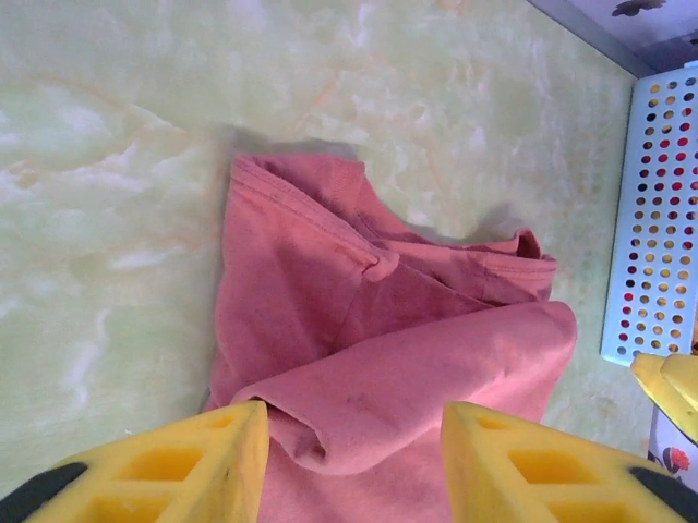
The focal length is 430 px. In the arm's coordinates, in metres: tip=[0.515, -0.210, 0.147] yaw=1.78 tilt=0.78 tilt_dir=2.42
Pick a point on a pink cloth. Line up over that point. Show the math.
Pink cloth: at (354, 324)
Going straight down, the gripper lands at: (181, 308)
Offset right in the image: about 0.087 m
Offset up in the image: about -0.014 m
Image right, in the arm's axes = (cos(yaw), sin(yaw)) = (cos(1.78), sin(1.78)) = (-0.208, 0.978)
Image up, in the arm's axes = (-sin(yaw), cos(yaw)) = (-0.978, -0.208)
Move = offset right * image right + offset up * image up = 0.087 * (-0.208, 0.978) + (-0.014) * (-0.978, -0.208) = (-0.004, 0.088) m
Target = tip + move = (0.515, -0.210) + (-0.004, 0.088) = (0.511, -0.122) m
Length of the move = sqrt((-0.004)^2 + 0.088^2) = 0.088 m
Lined up before the move (within 0.02 m)? 0.088 >= 0.02, so no
